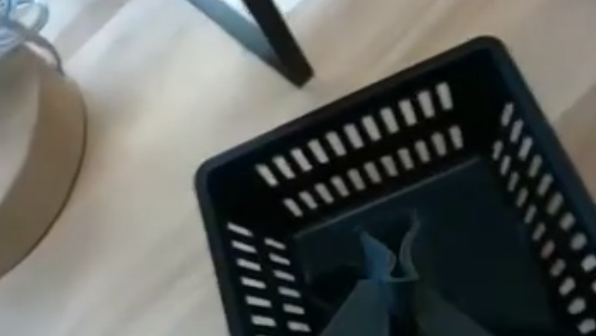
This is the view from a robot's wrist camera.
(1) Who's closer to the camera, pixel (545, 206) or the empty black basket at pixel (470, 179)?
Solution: Pixel (545, 206), by the look of it.
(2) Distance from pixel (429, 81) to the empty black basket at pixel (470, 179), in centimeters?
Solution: roughly 5.2 centimetres
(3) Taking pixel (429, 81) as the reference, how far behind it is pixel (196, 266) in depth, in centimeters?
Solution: 6.1 centimetres.
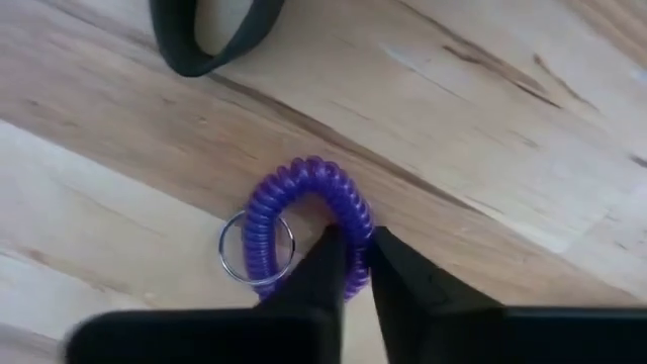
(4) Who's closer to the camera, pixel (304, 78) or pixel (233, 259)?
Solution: Pixel (304, 78), by the look of it.
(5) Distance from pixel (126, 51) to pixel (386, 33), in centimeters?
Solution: roughly 6.5 centimetres
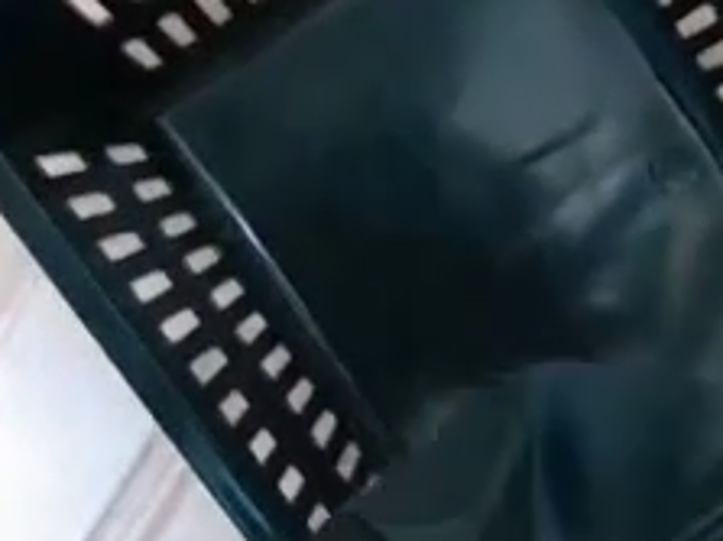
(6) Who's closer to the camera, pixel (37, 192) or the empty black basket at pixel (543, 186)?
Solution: Pixel (37, 192), by the look of it.
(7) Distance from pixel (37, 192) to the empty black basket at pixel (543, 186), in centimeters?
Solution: roughly 8.9 centimetres
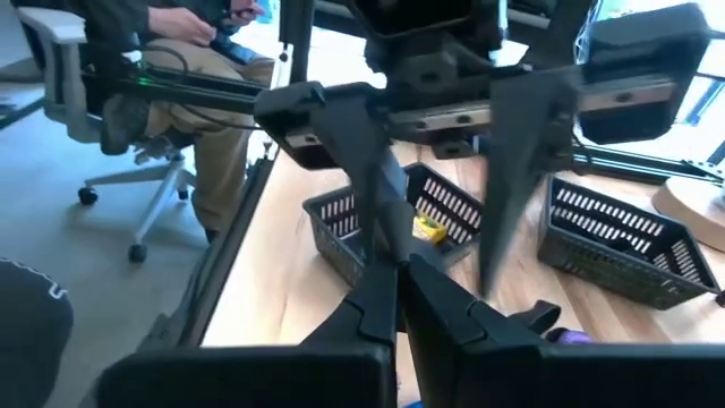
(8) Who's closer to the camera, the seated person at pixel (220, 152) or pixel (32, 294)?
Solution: Pixel (32, 294), by the look of it.
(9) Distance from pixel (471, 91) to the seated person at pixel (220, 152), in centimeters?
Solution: roughly 99.2 centimetres
